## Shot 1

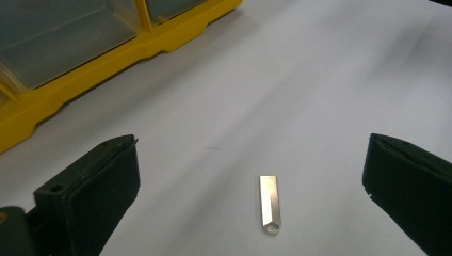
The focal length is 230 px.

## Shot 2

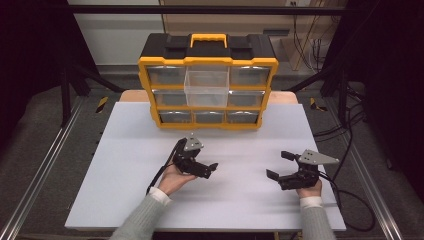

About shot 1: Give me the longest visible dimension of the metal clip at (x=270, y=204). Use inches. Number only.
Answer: 1.5
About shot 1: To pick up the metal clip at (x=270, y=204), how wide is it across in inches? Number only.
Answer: 0.5
